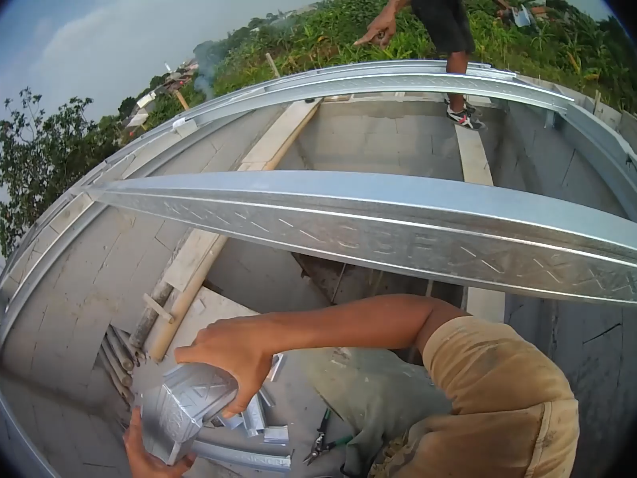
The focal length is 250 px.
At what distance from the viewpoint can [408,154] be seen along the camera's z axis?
1.907 meters

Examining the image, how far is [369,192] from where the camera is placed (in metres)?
0.153

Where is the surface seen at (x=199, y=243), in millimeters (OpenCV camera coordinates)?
(-619, 26, 1170)

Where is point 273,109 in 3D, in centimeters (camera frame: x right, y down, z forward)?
(-37.8, -110.0, 185.1)

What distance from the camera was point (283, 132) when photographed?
154.5cm

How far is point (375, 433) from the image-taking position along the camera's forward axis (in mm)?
327

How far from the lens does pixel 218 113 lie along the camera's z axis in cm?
127.5

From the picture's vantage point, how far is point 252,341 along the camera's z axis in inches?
9.90

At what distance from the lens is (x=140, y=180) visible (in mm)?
341

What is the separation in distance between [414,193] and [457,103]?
1403mm

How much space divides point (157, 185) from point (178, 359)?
0.245 meters

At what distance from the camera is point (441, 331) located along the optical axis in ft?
0.802

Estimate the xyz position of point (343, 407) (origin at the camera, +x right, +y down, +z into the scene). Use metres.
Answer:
(0.050, 0.321, 0.383)

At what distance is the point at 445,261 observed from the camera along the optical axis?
0.157 m
